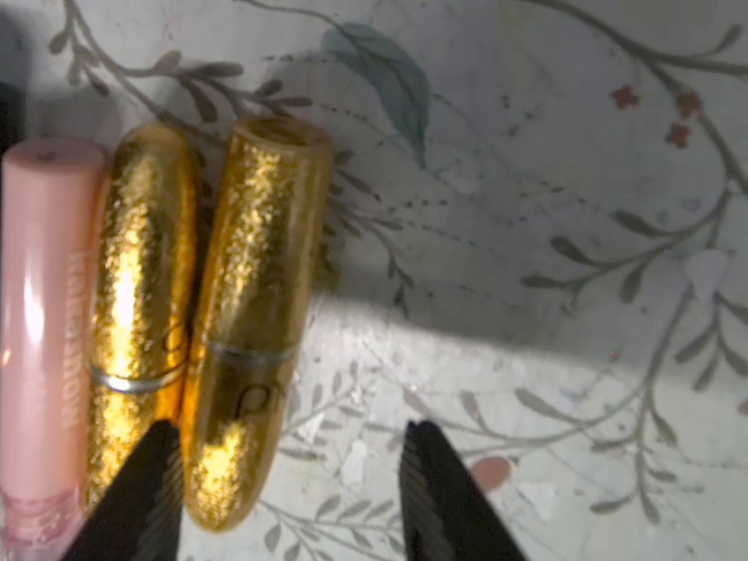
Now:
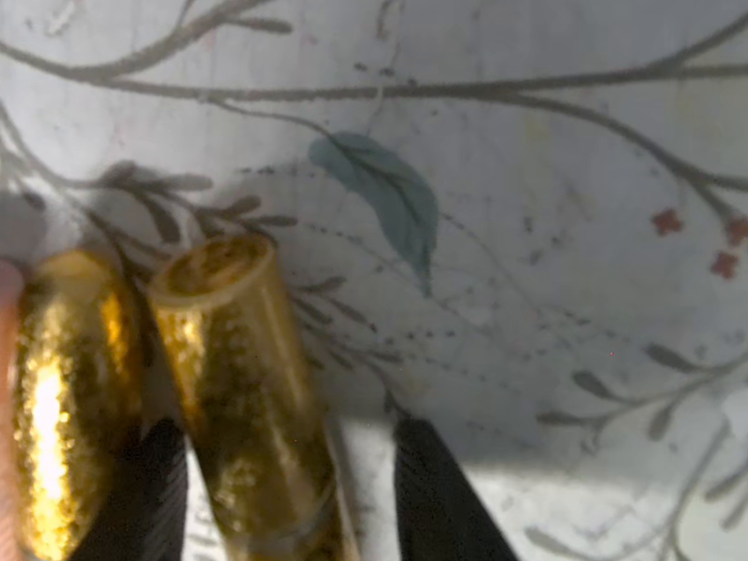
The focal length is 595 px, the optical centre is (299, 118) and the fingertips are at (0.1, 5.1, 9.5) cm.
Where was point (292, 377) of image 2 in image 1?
[317, 235]
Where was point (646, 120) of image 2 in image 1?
[601, 6]
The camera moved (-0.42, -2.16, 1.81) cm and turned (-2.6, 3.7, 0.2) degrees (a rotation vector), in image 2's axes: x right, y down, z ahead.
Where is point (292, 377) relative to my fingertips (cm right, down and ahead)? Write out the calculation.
Match in image 1: (317, 235)
Lens distortion: small
Without the rotation = (317, 235) rotated by (2.6, -3.7, -0.2) degrees = (279, 207)
Shift in y = 207 - 377 = -170 px
Pixels from centre = 207 - 118 = 89 px
Depth = (focal length * move down - pixels from centre * move ahead) / shift = (595 * (-2.16) - 89 * 1.81) / (-170) = (-1285.2 - 161.09) / (-170) = -1446.29 / (-170) = 8.5 cm
Right of the camera ≈ -0.1 cm
Down from the camera ≈ 3.5 cm
Offset = (right, down, depth) - fingertips = (-0.1, 3.5, 8.5) - (0.1, 5.1, 9.5) = (-0.2, -1.6, -1.0) cm
Between the fingers? no
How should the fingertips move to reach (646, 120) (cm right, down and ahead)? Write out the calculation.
Match in image 1: (601, 6)
Lens distortion: small
Without the rotation = (601, 6) rotated by (2.6, -3.7, -0.2) degrees = (556, -19)
Shift in y = -19 - 120 = -139 px
Pixels from centre = -19 - 118 = -137 px
Depth = (focal length * move down - pixels from centre * move ahead) / shift = (595 * (-2.16) - (-137) * 1.81) / (-139) = (-1285.2 - (-247.97)) / (-139) = -1037.23 / (-139) = 7.5 cm
Right of the camera = (x - centre x) * depth / focal length = (646 - 299) * 7.5 / 595 = 4.4 cm
Down from the camera = (y - centre y) * depth / focal length = (120 - 118) * 7.5 / 595 = 0.0 cm
Offset = (right, down, depth) - fingertips = (4.4, 0.0, 7.5) - (0.1, 5.1, 9.5) = (4.3, -5.1, -2.0) cm
Between the fingers? no
